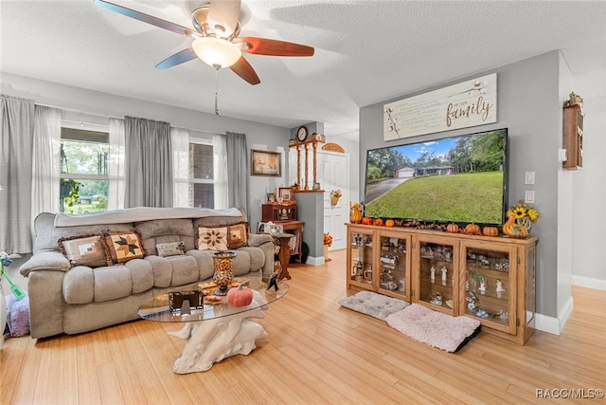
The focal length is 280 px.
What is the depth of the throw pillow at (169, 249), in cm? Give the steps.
Endpoints: (156, 251), (185, 247)
Real size ~ 34.7 cm
Apparent size = sqrt((185 - 156)**2 + (251 - 247)**2) = 29 px
Distance from the camera = focal length * real size / apparent size = 280 * 34.7 / 29 = 335.0 cm
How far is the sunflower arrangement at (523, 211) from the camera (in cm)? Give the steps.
Endpoints: (507, 210), (538, 216)
Real size ~ 28.4 cm
Apparent size = sqrt((538 - 507)**2 + (216 - 210)**2) = 32 px
Distance from the camera = focal length * real size / apparent size = 280 * 28.4 / 32 = 248.5 cm
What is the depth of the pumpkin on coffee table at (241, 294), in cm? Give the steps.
Endpoints: (226, 296), (253, 296)
Real size ~ 19.8 cm
Apparent size = 253 - 226 = 27 px
Distance from the camera = focal length * real size / apparent size = 280 * 19.8 / 27 = 205.3 cm
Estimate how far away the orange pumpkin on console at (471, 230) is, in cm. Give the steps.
Endpoints: (462, 230), (481, 231)
Real size ~ 17.8 cm
Apparent size = sqrt((481 - 462)**2 + (231 - 230)**2) = 19 px
Distance from the camera = focal length * real size / apparent size = 280 * 17.8 / 19 = 262.3 cm
